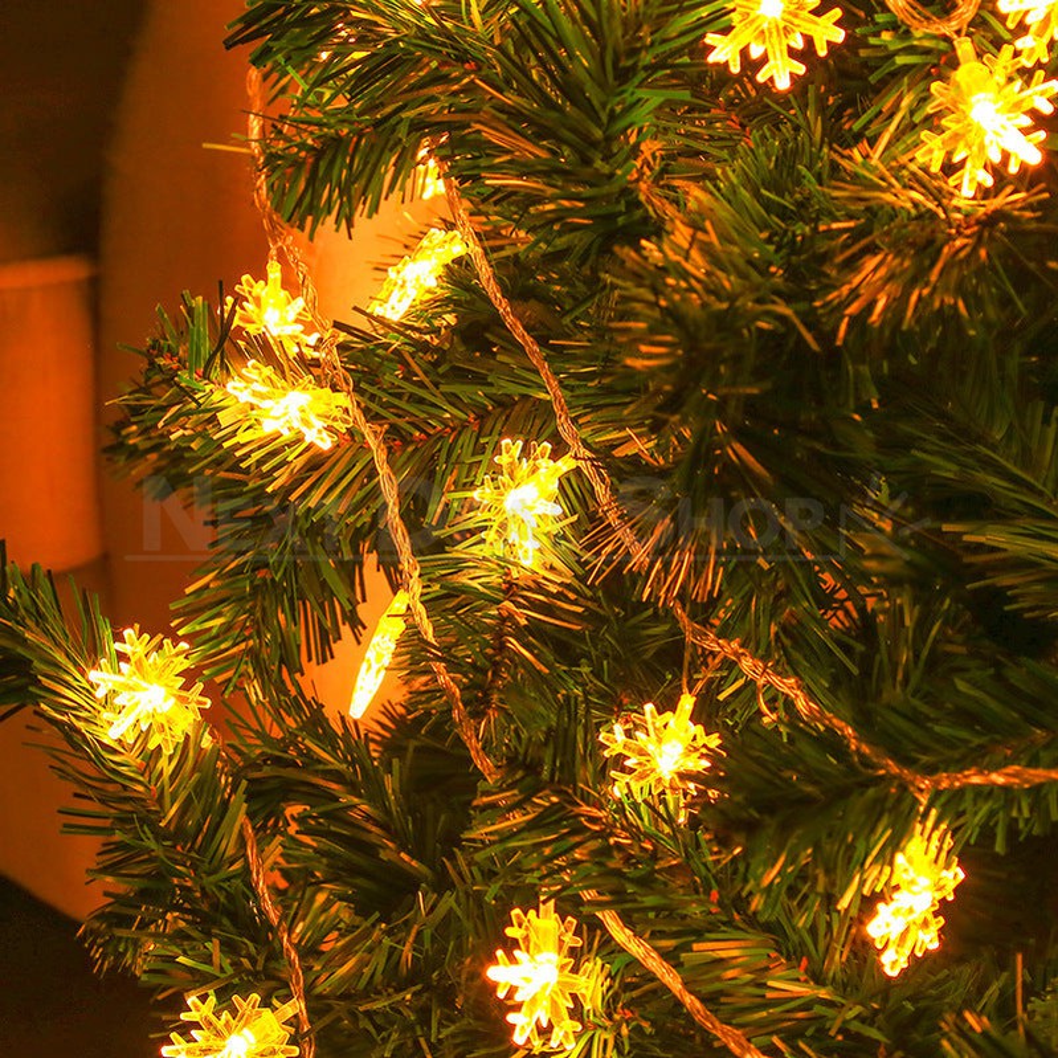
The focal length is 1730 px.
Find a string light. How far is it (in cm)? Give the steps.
Position in the image: (915, 897)
Endpoints: (889, 975), (940, 826)
Size in pixels = √((940 − 889)² + (975 − 826)²) = 157 px
True size ≈ 4.7 cm
Depth = focal length × true size ÷ size in pixels = 1730 × 4.7 ÷ 157 = 51.8 cm
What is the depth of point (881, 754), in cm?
46.8
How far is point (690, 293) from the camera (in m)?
0.430
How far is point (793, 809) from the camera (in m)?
0.453
